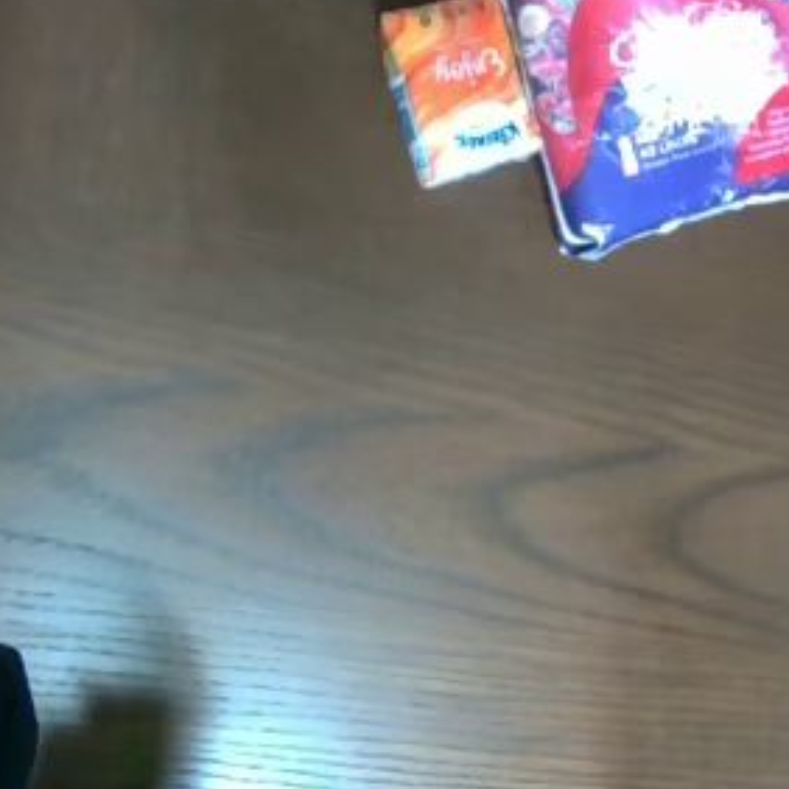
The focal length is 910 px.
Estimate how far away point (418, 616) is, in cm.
42.1
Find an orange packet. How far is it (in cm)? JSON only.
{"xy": [449, 43], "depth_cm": 38.5}
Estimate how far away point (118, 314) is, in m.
0.385
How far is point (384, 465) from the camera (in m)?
0.415
